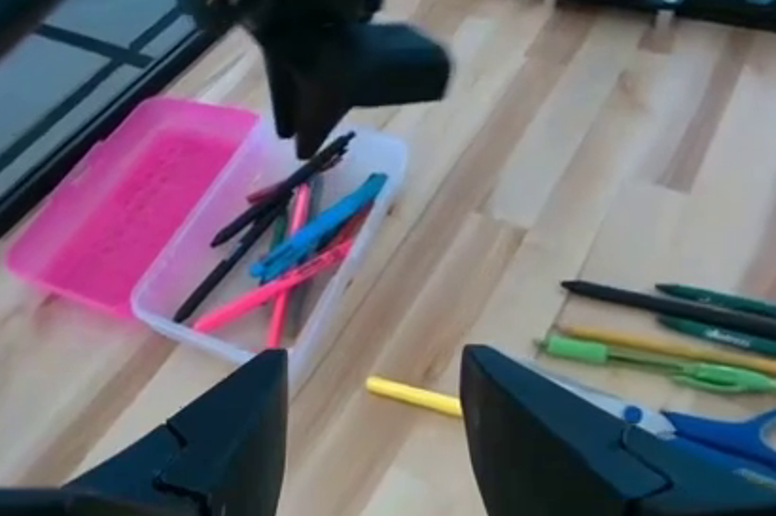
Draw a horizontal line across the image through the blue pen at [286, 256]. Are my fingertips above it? No.
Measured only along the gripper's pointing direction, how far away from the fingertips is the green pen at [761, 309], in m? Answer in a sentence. Depth-wise, along the approach, the green pen at [761, 309] lies in front of the fingers by 0.256 m.
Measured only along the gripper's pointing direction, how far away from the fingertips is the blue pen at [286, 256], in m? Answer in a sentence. Depth-wise, along the approach, the blue pen at [286, 256] lies in front of the fingers by 0.326 m.
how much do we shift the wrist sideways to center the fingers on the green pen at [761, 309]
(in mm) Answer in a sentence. Lining my fingers up with the green pen at [761, 309] takes a sideways move of 266 mm right.
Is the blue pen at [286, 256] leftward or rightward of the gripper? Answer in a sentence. To center on the blue pen at [286, 256], the arm must translate left.
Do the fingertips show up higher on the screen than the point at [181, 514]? Yes.
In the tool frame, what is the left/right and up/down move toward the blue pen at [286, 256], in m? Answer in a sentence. To line the gripper up with the blue pen at [286, 256] in its own frame, it should move 0.037 m left and 0.087 m down.
